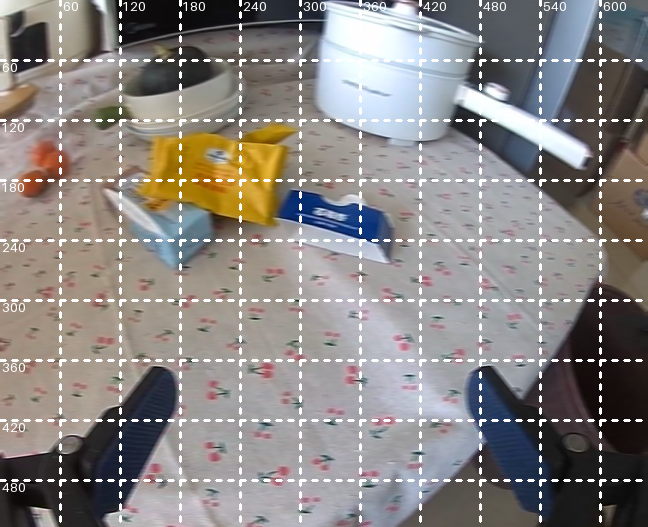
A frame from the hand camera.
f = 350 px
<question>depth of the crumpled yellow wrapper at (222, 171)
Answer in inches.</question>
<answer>11.6 inches</answer>
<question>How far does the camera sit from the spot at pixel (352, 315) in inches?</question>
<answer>10.6 inches</answer>
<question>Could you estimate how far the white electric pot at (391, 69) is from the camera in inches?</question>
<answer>15.0 inches</answer>
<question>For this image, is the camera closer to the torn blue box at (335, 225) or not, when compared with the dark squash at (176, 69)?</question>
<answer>yes</answer>
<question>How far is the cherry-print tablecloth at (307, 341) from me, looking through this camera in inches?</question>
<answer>10.0 inches</answer>
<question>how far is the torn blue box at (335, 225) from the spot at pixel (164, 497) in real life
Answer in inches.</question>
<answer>9.8 inches</answer>
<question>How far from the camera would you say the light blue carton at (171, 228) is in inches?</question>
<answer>10.4 inches</answer>
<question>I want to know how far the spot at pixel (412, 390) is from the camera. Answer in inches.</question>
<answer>9.0 inches</answer>
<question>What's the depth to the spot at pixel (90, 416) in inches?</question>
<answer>7.4 inches</answer>
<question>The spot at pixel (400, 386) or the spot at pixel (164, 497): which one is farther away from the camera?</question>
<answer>the spot at pixel (400, 386)</answer>
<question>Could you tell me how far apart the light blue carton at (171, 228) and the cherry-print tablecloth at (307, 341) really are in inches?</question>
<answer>5.6 inches</answer>
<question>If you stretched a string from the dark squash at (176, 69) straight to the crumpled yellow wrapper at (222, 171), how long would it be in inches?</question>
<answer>7.9 inches</answer>
